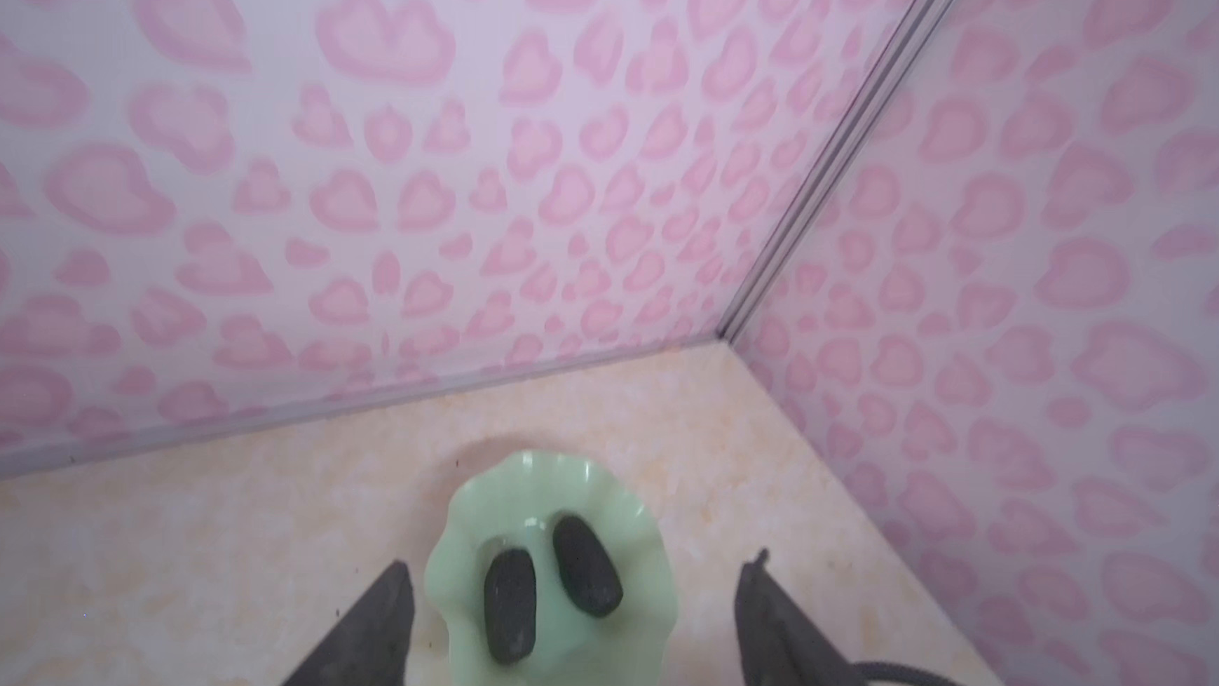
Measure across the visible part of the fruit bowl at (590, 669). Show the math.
Physical span ≈ 21.1 cm
Opposite edges: (448, 630), (665, 553)
Span in the image = √((665 - 448)² + (630 - 553)²) = 230 px
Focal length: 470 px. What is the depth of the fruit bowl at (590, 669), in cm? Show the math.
Depth = focal length · physical span / span in the image = 470 · 21.1 / 230 = 43.1 cm
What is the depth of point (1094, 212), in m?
0.472
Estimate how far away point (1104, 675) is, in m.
0.508
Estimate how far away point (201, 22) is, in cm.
31.3
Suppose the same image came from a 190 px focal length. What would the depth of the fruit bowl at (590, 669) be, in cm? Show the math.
Depth = focal length · physical span / span in the image = 190 · 21.1 / 230 = 17.4 cm
